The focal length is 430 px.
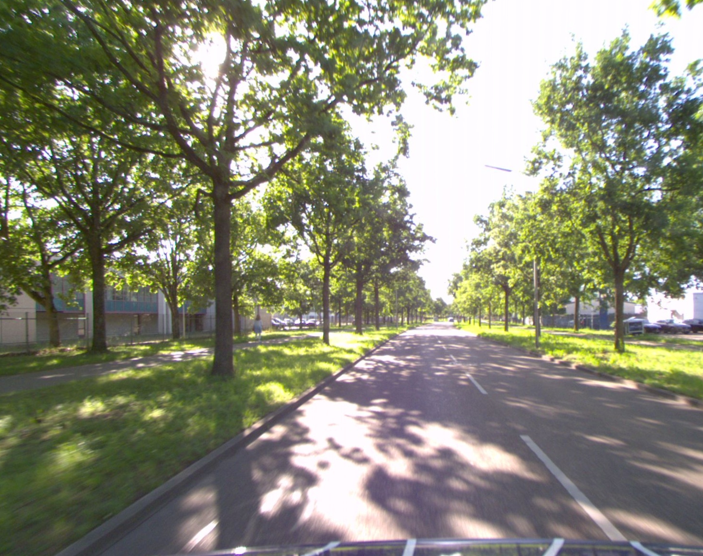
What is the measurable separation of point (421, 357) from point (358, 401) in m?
9.41

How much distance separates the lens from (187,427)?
6469 mm

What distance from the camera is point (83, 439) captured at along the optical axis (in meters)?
6.35

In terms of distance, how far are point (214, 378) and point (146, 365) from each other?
5.45 m

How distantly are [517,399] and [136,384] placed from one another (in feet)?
28.5

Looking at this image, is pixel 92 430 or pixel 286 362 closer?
pixel 92 430

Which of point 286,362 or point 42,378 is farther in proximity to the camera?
point 286,362

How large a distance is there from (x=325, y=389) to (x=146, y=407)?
12.1ft

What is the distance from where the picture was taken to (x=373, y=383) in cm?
1102

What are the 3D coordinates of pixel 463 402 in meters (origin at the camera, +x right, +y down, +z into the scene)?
(2.24, 2.43, 8.10)

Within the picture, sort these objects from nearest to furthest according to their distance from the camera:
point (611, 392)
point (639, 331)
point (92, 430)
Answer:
point (92, 430) < point (611, 392) < point (639, 331)

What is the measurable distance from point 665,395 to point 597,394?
1307 millimetres

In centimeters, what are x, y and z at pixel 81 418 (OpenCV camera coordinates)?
(-428, 231, 757)

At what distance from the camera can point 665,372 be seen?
10481 millimetres

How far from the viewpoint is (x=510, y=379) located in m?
10.9

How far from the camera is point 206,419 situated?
7.18 meters

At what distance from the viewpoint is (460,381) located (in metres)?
10.7

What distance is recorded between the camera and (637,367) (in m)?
10.9

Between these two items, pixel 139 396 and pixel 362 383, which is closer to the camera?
pixel 139 396

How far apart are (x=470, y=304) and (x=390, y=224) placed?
1540 inches

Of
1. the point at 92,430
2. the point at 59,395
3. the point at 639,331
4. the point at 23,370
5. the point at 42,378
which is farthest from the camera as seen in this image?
the point at 639,331

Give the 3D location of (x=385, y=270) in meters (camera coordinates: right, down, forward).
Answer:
(3.05, -0.50, 35.58)

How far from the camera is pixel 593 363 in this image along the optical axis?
40.0 feet
